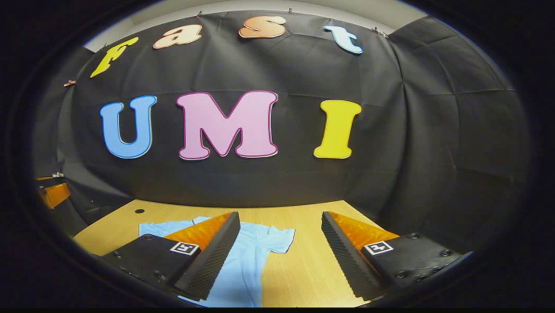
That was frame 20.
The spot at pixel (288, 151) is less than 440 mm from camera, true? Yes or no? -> no
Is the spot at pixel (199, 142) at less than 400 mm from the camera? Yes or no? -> no
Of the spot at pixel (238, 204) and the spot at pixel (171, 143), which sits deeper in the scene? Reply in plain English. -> Farther: the spot at pixel (238, 204)
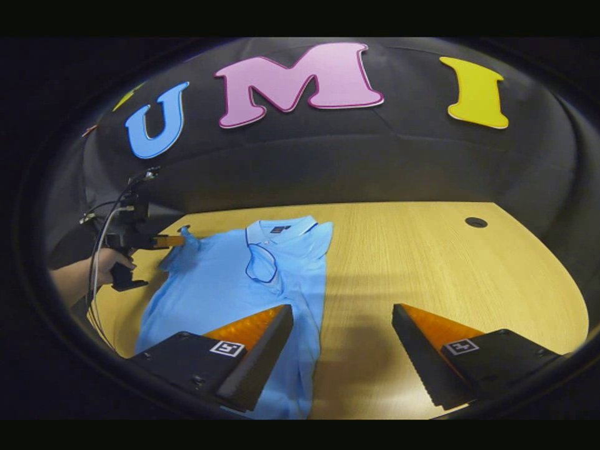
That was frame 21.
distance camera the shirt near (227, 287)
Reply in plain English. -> Looks like 349 mm.
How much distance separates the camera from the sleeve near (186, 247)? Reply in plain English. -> Somewhere near 473 mm.
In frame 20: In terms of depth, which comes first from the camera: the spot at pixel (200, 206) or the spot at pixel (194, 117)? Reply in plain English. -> The spot at pixel (194, 117) is nearer the lens.
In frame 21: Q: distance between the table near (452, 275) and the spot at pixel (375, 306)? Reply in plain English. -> It comes to 157 mm.
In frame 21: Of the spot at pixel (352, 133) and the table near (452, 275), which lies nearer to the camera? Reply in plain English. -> I'd say the table near (452, 275).
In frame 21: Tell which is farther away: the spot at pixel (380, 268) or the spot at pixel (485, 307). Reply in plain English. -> The spot at pixel (380, 268), it's more distant.
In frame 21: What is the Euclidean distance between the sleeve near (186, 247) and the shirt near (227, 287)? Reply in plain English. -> My estimate is 219 mm.
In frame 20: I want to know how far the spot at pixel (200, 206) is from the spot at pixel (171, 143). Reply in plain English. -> ~370 mm
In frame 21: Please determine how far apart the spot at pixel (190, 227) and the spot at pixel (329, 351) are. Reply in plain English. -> I'd say 704 mm.
